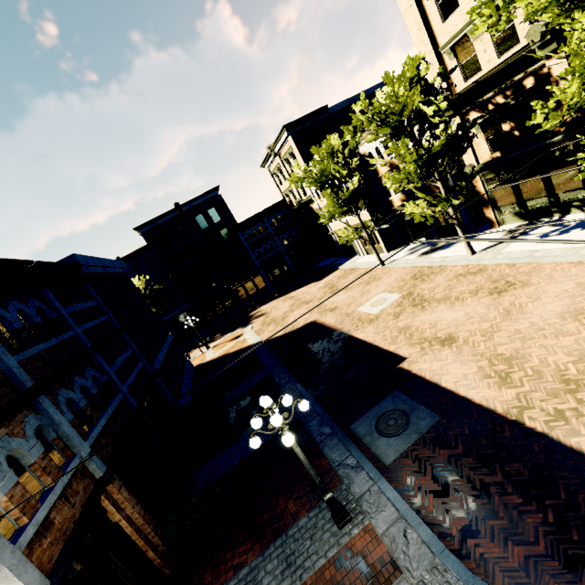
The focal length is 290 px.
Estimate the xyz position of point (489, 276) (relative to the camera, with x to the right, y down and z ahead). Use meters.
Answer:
(9.16, -0.74, 13.60)

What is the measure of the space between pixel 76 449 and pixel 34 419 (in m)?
1.26

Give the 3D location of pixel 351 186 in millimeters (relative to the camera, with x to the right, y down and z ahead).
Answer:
(4633, -8368, 22984)

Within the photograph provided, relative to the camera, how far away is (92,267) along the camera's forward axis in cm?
1641

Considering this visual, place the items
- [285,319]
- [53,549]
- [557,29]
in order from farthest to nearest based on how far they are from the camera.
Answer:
1. [285,319]
2. [557,29]
3. [53,549]

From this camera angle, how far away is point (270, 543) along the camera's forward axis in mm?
7289

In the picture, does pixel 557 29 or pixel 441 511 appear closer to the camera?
pixel 441 511

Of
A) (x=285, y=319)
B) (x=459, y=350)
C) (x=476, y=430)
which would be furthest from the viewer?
(x=285, y=319)

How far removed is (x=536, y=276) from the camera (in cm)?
1173

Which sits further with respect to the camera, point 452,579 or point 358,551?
point 358,551

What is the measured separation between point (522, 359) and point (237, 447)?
33.6ft

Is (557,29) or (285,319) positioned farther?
(285,319)

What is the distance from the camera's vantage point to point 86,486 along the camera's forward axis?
6.93m

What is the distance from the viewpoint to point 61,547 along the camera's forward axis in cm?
553

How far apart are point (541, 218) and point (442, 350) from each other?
1122 cm

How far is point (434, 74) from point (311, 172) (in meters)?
8.79

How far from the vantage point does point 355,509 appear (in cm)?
692

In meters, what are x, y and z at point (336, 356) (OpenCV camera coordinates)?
(2.17, 3.11, 14.31)

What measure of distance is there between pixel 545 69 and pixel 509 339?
12118 mm

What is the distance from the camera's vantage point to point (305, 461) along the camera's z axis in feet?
21.1

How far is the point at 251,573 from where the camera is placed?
6.83 metres

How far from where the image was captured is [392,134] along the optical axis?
1433 centimetres

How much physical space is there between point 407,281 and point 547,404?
465 inches
